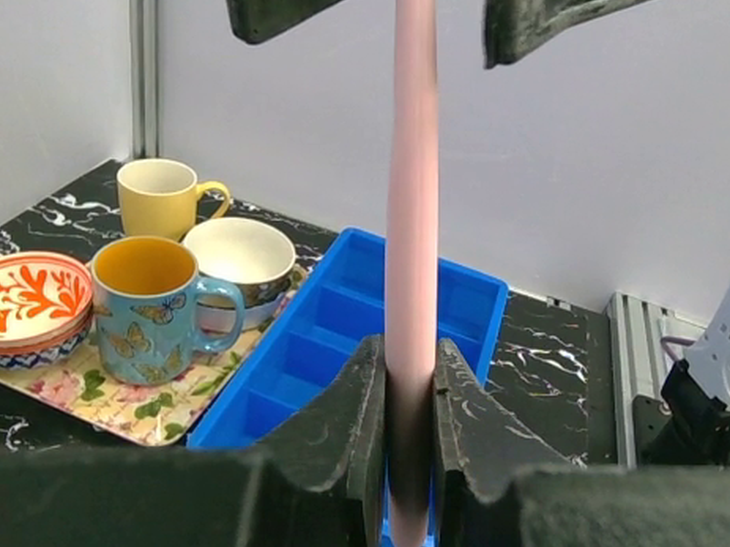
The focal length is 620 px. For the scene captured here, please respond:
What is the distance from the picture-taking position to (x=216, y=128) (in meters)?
0.91

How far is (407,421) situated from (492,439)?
34 millimetres

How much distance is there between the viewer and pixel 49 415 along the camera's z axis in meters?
0.55

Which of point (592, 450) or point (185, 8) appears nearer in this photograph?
point (592, 450)

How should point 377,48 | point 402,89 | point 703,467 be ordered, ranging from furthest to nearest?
point 377,48, point 703,467, point 402,89

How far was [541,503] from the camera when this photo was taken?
0.120 ft

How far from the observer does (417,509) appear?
118 mm

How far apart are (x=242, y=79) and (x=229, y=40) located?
53 millimetres

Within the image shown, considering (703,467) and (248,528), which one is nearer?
(248,528)

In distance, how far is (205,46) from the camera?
846 mm

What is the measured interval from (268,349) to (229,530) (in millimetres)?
514

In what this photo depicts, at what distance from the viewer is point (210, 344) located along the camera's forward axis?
1.981 feet

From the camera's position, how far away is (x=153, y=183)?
712 millimetres

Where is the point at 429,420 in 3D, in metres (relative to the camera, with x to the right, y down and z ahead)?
(0.012, 0.028, 0.117)

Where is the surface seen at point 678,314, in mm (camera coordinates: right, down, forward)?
(457, 60, 858)

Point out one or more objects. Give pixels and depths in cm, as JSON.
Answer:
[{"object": "toothbrush", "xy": [413, 207], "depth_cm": 10.8}, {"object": "patterned tray", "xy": [84, 394], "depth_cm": 57.0}]

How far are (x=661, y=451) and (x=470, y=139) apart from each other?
17.64 inches

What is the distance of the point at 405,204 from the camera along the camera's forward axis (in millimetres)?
108
